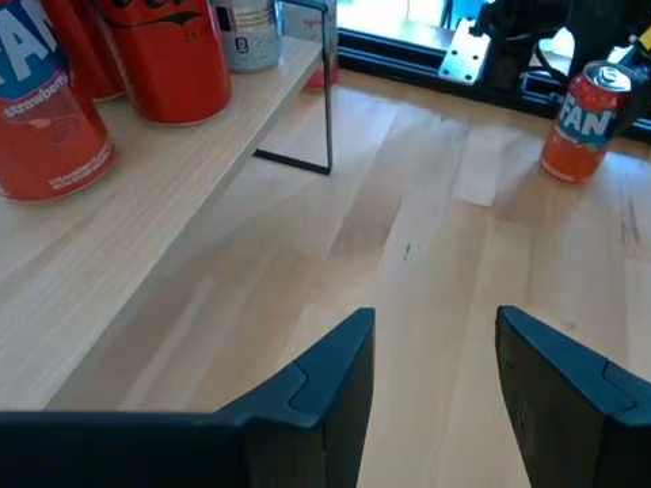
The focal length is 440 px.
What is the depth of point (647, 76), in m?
0.422
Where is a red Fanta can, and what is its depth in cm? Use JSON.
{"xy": [164, 39], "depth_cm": 23.7}
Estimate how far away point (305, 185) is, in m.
0.466
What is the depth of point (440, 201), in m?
0.468
